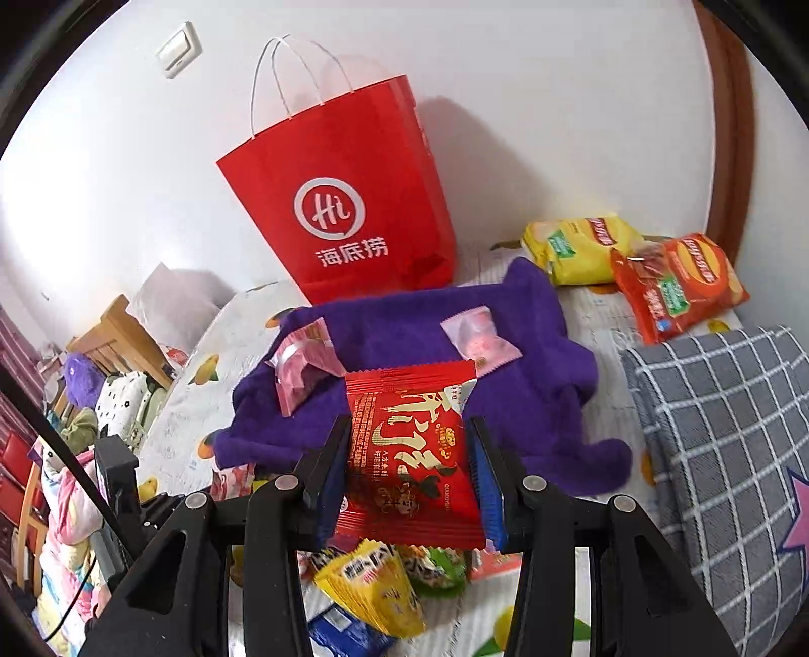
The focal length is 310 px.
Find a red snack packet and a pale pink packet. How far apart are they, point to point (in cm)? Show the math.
Red snack packet: pixel (408, 480), depth ~ 9.6 cm
Pale pink packet: pixel (470, 329), depth ~ 31.2 cm
Difference across the image ~ 8.5 cm
Depth difference = 31.2 - 9.6 = 21.6 cm
Total distance = sqrt(difference across the image**2 + depth difference**2) = sqrt(8.5**2 + 21.6**2) = 23.2 cm
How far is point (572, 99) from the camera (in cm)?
26.7
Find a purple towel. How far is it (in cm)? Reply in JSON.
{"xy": [529, 402], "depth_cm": 25.5}
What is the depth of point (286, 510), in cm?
6.6
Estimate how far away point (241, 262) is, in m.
0.56
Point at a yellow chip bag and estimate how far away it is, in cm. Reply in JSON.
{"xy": [571, 251], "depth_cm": 31.9}
